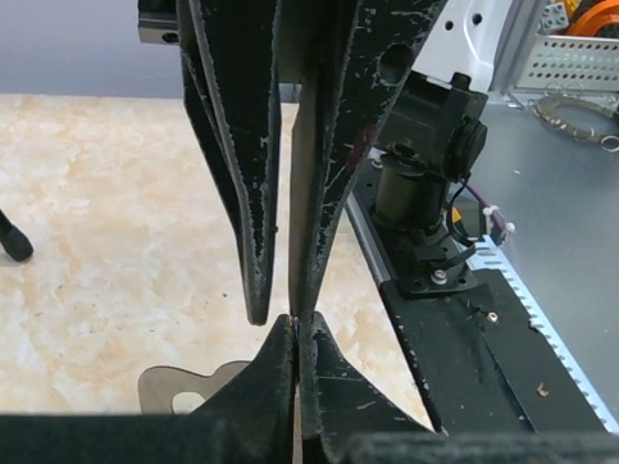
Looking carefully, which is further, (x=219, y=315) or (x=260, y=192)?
(x=219, y=315)

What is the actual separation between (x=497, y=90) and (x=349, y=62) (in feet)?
2.51

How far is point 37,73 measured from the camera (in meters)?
0.68

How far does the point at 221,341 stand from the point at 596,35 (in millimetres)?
752

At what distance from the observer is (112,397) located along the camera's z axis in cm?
34.5

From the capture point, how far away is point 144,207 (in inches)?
19.65

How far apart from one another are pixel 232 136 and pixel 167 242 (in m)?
0.36

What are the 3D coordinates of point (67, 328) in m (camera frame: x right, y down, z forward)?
(-0.170, 0.068, 0.382)

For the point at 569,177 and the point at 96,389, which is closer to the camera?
the point at 96,389

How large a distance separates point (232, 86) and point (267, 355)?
57 millimetres

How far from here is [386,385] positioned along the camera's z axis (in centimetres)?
38.5

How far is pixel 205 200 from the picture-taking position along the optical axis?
51.9 centimetres

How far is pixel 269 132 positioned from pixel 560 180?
59.5 centimetres

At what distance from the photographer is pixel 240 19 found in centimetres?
11.0

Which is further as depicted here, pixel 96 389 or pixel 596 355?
pixel 596 355

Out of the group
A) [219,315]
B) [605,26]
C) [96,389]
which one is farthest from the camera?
[605,26]

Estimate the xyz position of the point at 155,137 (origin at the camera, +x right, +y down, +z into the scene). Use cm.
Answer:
(-16.5, -10.0, 59.4)

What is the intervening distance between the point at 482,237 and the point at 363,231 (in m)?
0.12

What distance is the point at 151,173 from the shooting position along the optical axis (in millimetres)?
542

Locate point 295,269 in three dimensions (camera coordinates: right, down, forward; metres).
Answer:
(-0.004, 0.011, 0.153)

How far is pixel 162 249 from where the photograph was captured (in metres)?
0.46

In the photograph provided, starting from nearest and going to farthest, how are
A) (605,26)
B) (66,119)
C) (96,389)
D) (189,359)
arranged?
(96,389), (189,359), (66,119), (605,26)

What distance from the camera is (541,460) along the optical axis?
0.107ft
